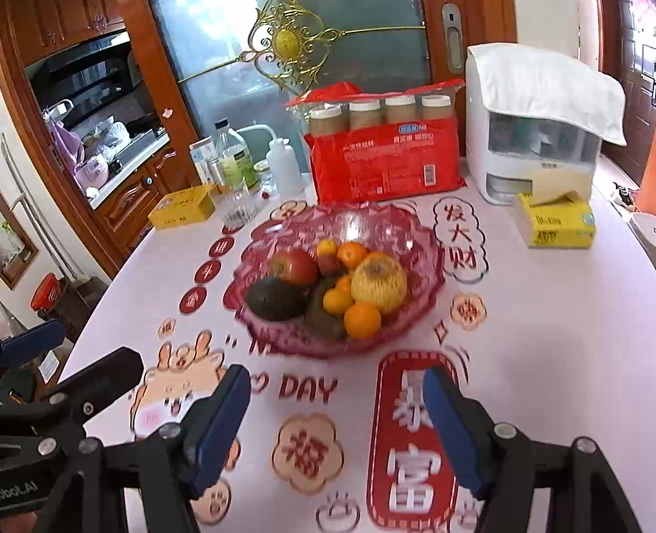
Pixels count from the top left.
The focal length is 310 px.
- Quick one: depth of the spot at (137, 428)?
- 12.9 inches
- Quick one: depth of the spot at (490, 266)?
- 16.1 inches
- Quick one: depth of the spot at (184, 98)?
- 25.1 inches
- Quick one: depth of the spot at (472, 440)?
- 2.7 inches
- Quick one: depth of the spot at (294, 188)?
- 25.7 inches
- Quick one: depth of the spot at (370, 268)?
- 13.7 inches
